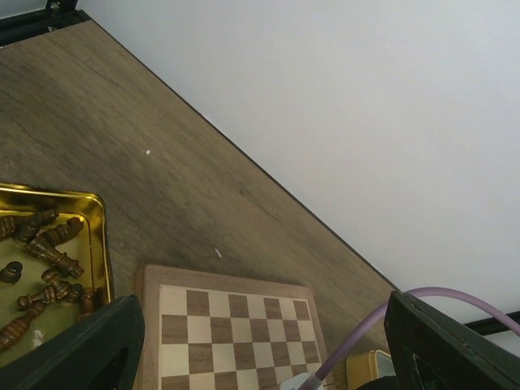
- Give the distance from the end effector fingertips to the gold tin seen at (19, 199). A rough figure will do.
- Roughly 31 centimeters
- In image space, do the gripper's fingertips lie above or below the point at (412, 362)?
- Above
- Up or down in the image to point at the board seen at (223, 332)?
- Down
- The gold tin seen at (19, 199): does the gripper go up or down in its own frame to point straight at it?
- Down
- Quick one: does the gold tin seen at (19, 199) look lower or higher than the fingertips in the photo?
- Higher
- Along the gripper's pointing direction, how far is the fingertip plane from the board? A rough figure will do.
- Roughly 20 centimeters
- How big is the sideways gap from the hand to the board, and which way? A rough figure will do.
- 5 centimeters left
